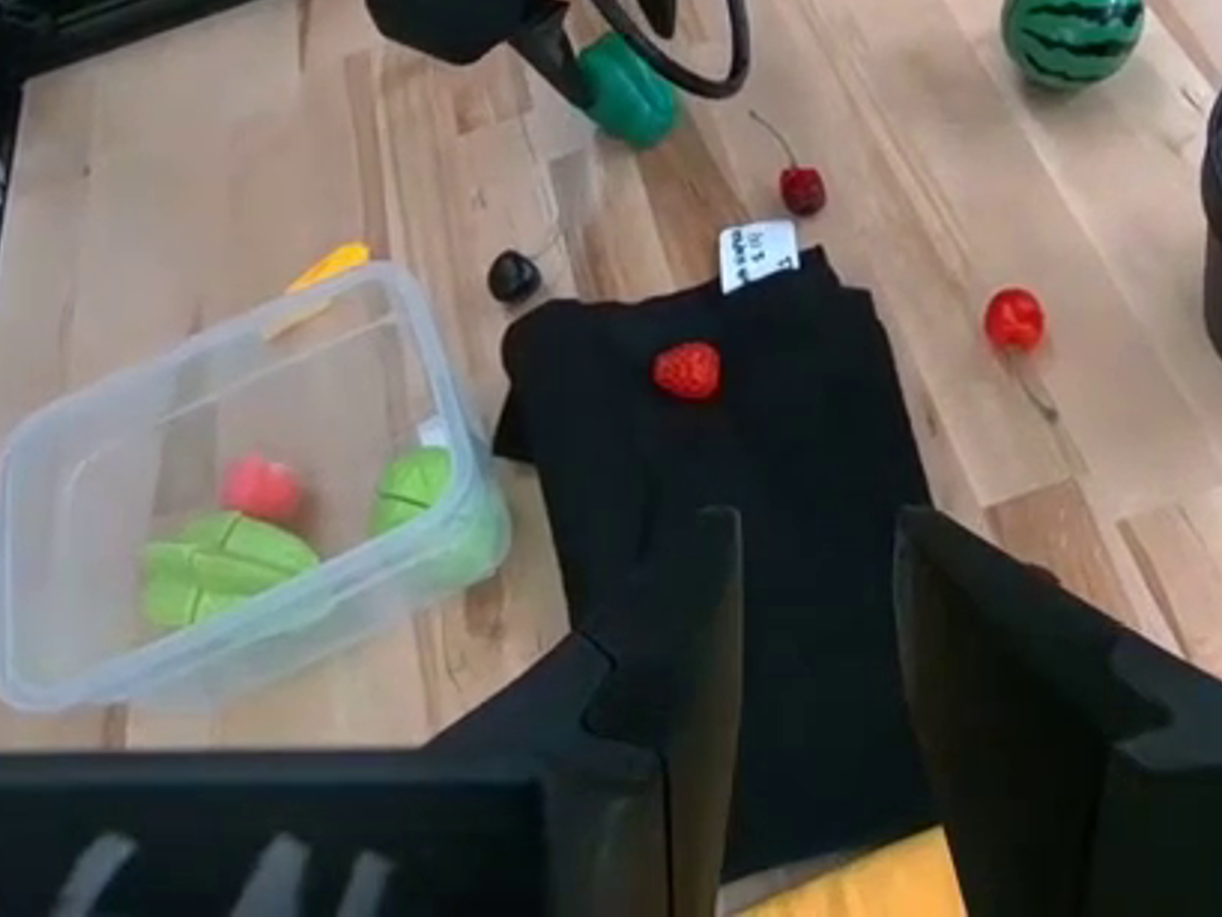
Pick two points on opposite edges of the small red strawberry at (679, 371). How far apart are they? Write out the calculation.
Real size ≈ 3.1 cm
Endpoints: (649, 371), (724, 371)
Apparent size = 724 - 649 = 75 px
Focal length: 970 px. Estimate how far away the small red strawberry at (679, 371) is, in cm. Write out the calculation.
Distance from the camera = focal length × real size / apparent size = 970 × 3.1 / 75 = 40.1 cm
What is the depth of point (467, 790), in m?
0.04
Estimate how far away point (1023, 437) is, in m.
0.38
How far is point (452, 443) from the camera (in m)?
0.33
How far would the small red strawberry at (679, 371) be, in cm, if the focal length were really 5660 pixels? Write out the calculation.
Distance from the camera = focal length × real size / apparent size = 5660 × 3.1 / 75 = 233.9 cm
